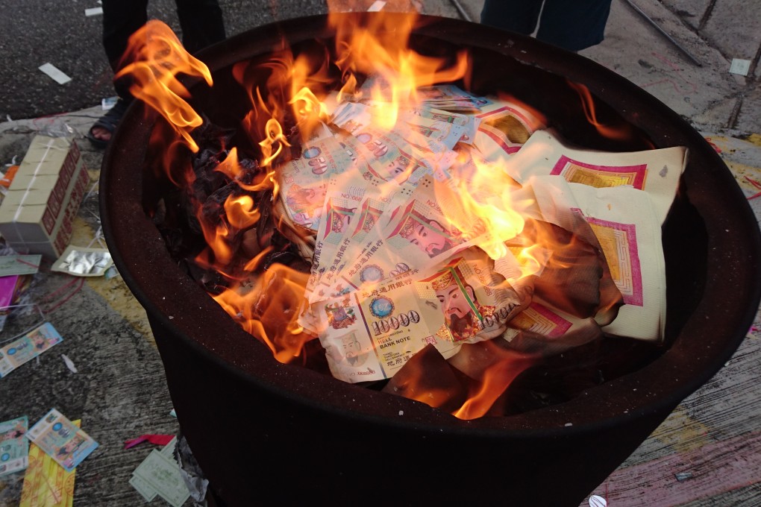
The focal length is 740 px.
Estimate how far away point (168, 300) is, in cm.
91.2
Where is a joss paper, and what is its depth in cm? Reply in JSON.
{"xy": [62, 439], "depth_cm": 130.9}
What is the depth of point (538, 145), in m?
1.227
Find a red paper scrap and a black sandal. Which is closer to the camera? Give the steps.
Red paper scrap: at (149, 438), depth ≈ 132.7 cm
Black sandal: at (108, 123), depth ≈ 181.3 cm
Comparison: 132.7 < 181.3
Answer: red paper scrap
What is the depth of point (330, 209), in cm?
111.7
